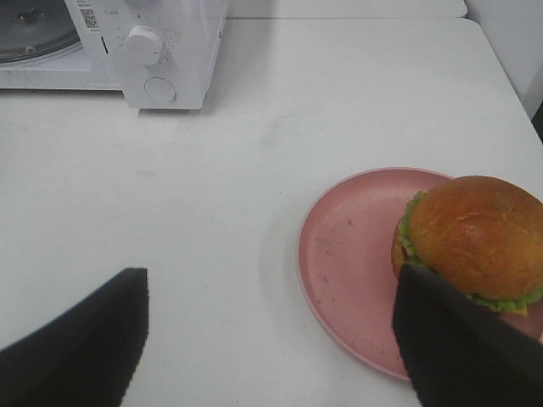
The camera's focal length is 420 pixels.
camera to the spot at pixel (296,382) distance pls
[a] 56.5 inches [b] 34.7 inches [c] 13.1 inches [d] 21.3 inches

[c]

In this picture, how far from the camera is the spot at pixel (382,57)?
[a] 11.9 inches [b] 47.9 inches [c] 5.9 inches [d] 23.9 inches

[d]

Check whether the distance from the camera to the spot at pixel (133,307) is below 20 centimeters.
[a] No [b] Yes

[b]

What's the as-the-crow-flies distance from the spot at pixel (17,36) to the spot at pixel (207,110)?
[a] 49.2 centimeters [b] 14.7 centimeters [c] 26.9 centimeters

[c]

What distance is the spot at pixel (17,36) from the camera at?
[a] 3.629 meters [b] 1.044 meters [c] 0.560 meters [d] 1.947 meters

[c]

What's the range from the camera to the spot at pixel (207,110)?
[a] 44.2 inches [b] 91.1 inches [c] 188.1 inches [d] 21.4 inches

[d]

